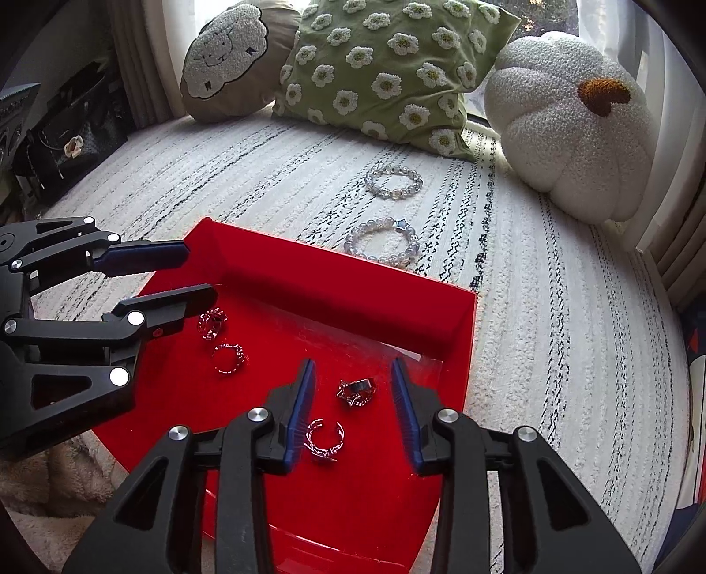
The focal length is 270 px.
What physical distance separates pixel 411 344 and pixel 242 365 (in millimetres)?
123

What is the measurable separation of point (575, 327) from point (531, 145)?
0.845 feet

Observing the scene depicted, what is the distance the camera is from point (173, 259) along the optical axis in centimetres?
13.1

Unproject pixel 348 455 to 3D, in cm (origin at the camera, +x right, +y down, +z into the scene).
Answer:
(-0.2, 10.0, 14.7)

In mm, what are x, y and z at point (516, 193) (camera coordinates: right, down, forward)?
(245, -149, 330)

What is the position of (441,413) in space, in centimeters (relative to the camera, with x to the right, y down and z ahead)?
(2.8, 3.7, 7.5)

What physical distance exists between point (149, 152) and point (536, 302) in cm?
75.5

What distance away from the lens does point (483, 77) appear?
321 mm

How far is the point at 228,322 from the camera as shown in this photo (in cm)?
19.8

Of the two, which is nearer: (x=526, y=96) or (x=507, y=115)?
(x=526, y=96)

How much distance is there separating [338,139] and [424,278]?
0.347 meters

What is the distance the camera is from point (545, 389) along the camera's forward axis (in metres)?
0.170

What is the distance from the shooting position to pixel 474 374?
180 mm

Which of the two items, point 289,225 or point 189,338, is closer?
point 189,338

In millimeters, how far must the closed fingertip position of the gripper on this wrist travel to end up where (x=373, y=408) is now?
53

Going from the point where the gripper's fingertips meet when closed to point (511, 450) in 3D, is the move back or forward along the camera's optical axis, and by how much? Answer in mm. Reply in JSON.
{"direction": "back", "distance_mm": 68}

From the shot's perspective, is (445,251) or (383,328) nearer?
(383,328)

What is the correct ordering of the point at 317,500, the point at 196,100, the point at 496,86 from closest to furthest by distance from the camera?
the point at 317,500 → the point at 496,86 → the point at 196,100

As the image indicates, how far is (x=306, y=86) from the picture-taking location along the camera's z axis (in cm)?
37.6

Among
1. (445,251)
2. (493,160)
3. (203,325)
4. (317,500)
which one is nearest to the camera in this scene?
(317,500)

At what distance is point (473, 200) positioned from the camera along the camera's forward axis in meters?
0.306

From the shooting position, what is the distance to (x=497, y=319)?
0.208 metres

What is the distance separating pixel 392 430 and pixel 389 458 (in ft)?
0.062

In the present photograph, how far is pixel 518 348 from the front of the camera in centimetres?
19.1

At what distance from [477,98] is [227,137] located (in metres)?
0.533

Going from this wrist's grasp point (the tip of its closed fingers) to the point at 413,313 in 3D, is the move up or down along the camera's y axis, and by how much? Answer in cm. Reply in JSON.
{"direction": "up", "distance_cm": 2.3}

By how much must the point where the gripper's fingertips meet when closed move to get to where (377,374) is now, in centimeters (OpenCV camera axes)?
(1.7, 1.8, 4.9)
